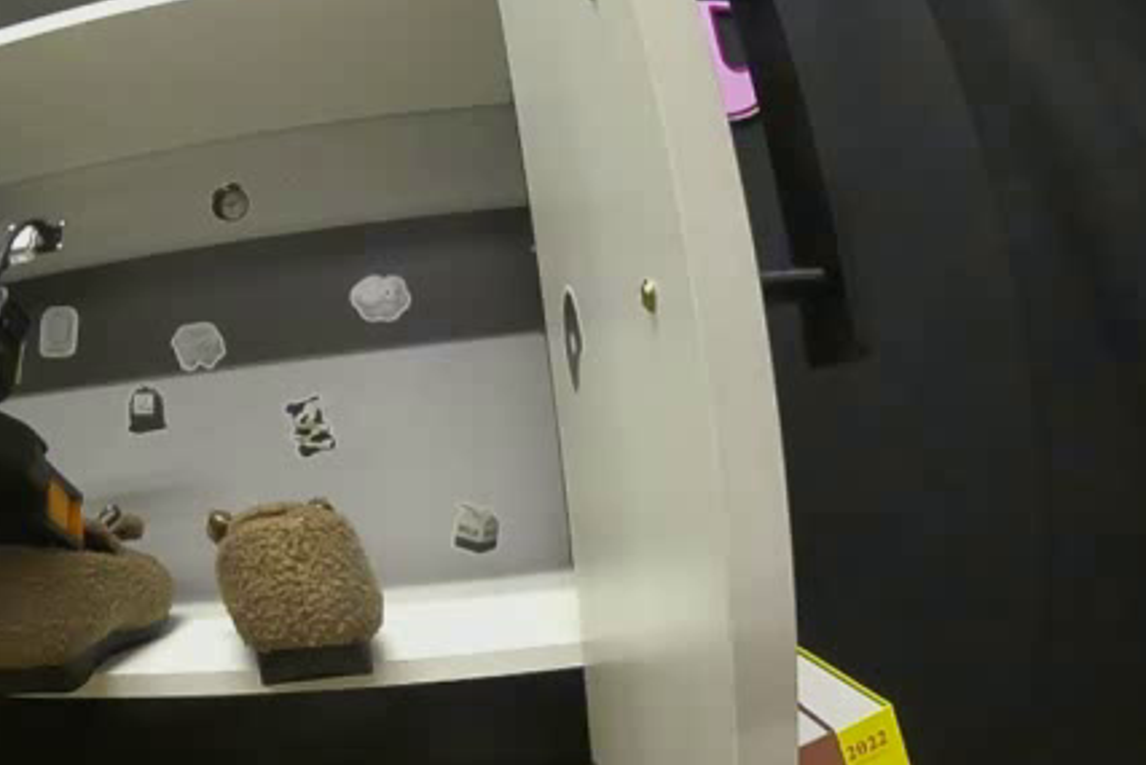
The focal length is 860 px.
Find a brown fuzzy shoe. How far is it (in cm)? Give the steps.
Position in the image: (291, 565)
Edge pixels: (222, 601), (374, 580)
Size in pixels = √((374 - 222)² + (601 - 580)²) = 153 px
True size ≈ 7.4 cm
Depth = focal length · true size / size in pixels = 860 · 7.4 / 153 = 41.6 cm
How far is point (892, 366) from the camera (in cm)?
80.5
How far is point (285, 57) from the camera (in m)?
0.548
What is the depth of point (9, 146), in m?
0.597
